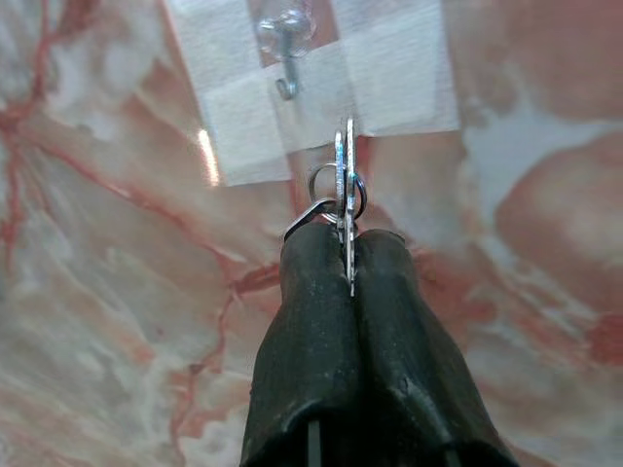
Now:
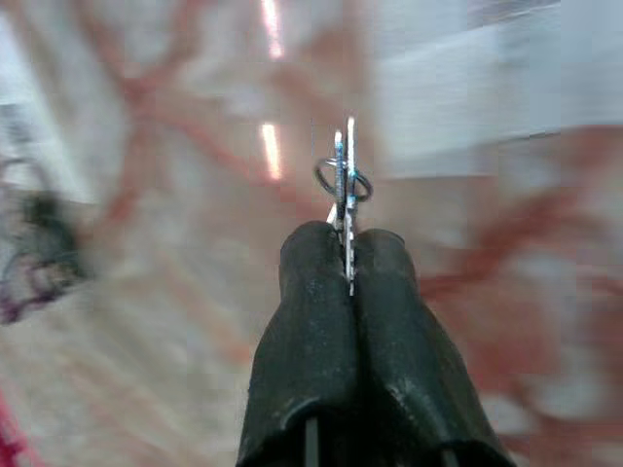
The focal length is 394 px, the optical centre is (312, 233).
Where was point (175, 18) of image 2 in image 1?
[30, 56]
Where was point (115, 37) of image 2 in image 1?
out of view
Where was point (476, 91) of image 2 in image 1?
[279, 116]
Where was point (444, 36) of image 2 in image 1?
[247, 73]
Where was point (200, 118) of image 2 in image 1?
[69, 144]
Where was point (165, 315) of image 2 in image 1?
[70, 329]
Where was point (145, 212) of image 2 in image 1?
[34, 233]
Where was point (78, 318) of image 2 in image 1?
out of view
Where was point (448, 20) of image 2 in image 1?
[247, 61]
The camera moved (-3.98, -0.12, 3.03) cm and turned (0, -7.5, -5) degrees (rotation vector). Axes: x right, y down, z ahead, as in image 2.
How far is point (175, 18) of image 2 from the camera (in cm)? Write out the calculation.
Match in image 1: (30, 56)
Lens distortion: small
Without the rotation = (30, 56) rotated by (0, 7.5, 5) degrees = (116, 49)
Disparity in x = 116 - 175 = -59 px
Pixels from centre = 116 - 312 = -196 px
Depth = (focal length * move right - pixels from centre * move ahead) / disparity = (394 * (-3.98) - (-196) * 3.03) / (-59) = (-1568.12 - (-593.88)) / (-59) = -974.24 / (-59) = 16.5 cm
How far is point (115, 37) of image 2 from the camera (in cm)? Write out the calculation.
Match in image 1: out of view, so can't triangulate
Estimated depth ≈ 18.3 cm
